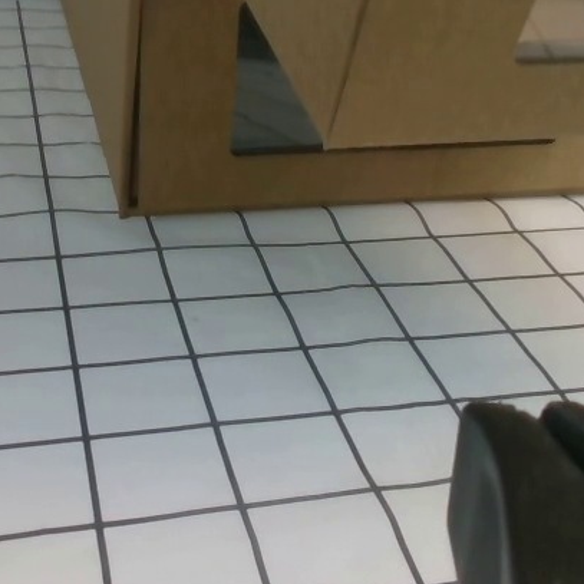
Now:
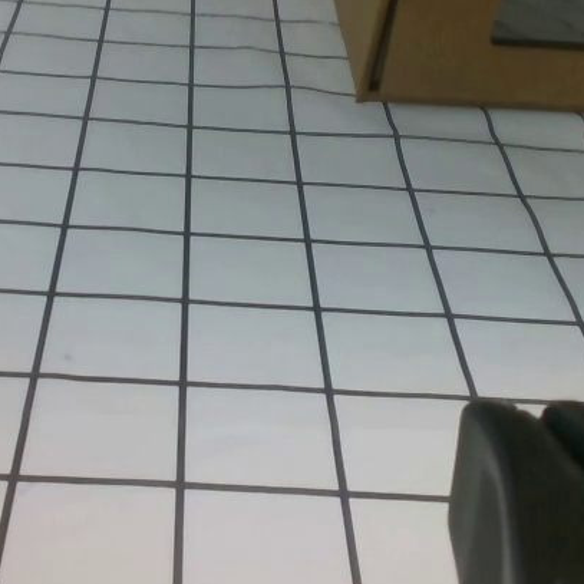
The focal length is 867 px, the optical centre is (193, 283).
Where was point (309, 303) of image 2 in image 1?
[77, 433]
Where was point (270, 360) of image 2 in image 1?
[38, 502]
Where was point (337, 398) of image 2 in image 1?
[107, 531]
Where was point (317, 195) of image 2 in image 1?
[84, 318]
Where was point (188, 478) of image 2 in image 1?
out of view
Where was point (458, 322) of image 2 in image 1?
[224, 429]
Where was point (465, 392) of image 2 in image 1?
[232, 501]
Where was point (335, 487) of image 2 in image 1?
out of view
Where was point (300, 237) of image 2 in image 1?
[68, 364]
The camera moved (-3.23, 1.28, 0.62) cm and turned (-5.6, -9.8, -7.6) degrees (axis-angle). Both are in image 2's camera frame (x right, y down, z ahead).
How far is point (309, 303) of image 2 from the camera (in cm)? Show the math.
Match in image 1: (77, 433)
Lens distortion: small
With the camera's turn undone = (77, 433) rotated by (5.6, 9.8, 7.6) degrees = (213, 339)
Parallax in x = 213 − 309 = -96 px
Pixels from centre = 213 − 193 = 20 px
Depth = (focal length × move right − pixels from centre × move ahead) ÷ parallax = (867 × (-3.23) − 20 × 0.62) ÷ (-96) = (-2800.41 − 12.4) ÷ (-96) = -2812.81 ÷ (-96) = 29.3 cm
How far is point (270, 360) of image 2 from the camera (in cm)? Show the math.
Match in image 1: (38, 502)
Lens distortion: small
With the camera's turn undone = (38, 502) rotated by (5.6, 9.8, 7.6) degrees = (168, 399)
Parallax in x = 168 − 270 = -102 px
Pixels from centre = 168 − 193 = -25 px
Depth = (focal length × move right − pixels from centre × move ahead) ÷ parallax = (867 × (-3.23) − (-25) × 0.62) ÷ (-102) = (-2800.41 − (-15.5)) ÷ (-102) = -2784.91 ÷ (-102) = 27.3 cm
